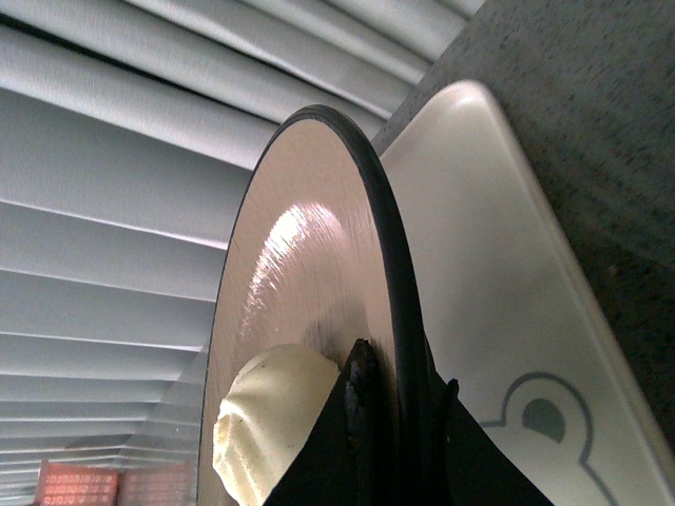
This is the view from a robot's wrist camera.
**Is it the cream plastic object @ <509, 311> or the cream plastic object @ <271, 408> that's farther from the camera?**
The cream plastic object @ <509, 311>.

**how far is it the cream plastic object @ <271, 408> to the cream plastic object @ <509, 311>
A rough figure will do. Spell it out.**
One hundred four millimetres.

